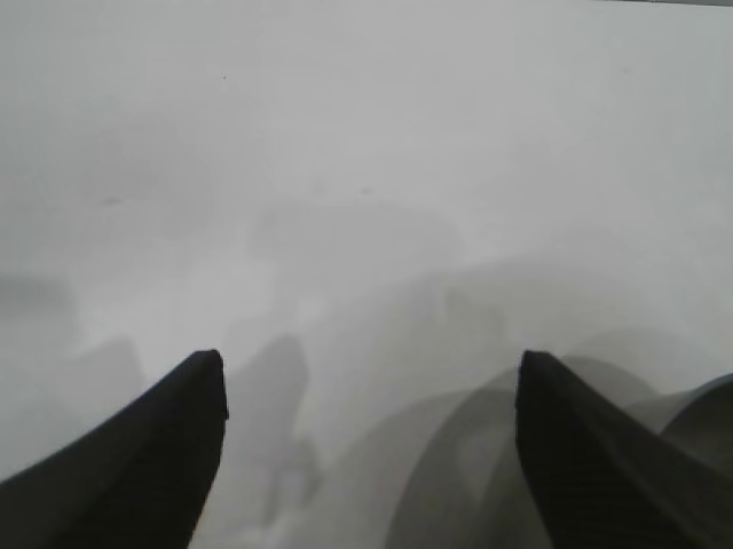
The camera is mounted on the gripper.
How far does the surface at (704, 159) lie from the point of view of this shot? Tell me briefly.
That's 399 mm.

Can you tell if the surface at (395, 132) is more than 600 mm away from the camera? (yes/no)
no

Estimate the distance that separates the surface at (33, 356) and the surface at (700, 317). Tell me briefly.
Looks like 347 mm.

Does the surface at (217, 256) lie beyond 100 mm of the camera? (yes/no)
yes

